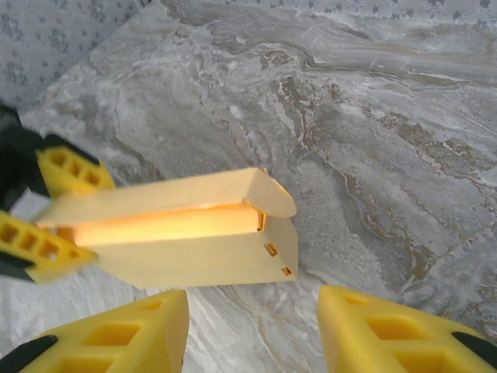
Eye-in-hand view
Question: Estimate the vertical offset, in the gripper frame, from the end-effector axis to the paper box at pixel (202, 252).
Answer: down: 43 mm

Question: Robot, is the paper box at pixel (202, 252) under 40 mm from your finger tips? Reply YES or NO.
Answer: NO

